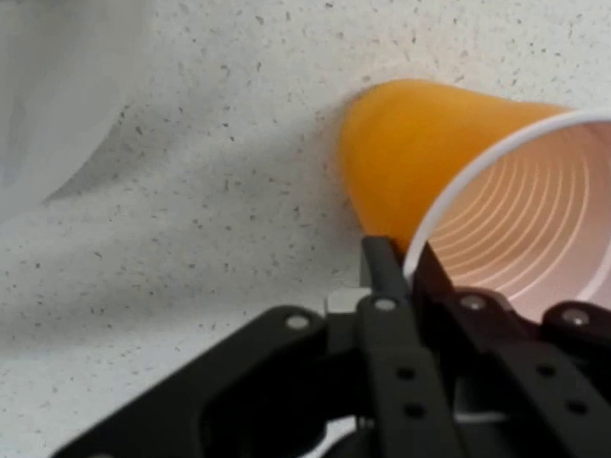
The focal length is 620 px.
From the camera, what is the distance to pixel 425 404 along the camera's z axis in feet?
0.302

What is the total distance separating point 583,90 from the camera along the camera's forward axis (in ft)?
0.888

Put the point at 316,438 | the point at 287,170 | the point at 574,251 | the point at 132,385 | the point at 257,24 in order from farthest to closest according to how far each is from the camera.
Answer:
the point at 132,385, the point at 287,170, the point at 257,24, the point at 574,251, the point at 316,438

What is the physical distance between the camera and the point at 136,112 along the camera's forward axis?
26.0 centimetres

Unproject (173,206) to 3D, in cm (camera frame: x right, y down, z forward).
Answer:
(-6.1, -1.0, 28.3)

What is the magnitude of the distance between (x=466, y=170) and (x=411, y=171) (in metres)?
0.025

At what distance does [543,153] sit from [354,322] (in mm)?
119

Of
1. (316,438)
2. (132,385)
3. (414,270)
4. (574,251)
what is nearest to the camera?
(316,438)

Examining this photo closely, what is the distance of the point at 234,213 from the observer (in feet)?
0.943

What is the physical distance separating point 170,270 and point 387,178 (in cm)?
15.0

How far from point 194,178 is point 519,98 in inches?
5.73

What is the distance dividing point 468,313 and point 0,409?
30.3 cm

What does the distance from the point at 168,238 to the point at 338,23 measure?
0.408 ft

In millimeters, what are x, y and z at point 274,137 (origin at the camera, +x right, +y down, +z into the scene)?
(-13, -40, 270)

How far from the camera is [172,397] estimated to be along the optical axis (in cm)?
10.0

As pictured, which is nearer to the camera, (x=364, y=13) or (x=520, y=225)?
(x=520, y=225)

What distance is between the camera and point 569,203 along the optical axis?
0.211m

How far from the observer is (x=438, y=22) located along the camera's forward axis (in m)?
0.250

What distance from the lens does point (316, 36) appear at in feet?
0.818

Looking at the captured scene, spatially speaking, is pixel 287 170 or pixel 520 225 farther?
pixel 287 170

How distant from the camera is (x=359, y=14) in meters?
0.246

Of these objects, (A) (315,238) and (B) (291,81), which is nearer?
(B) (291,81)

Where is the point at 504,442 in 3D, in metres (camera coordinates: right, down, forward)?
(0.029, 0.031, 0.094)
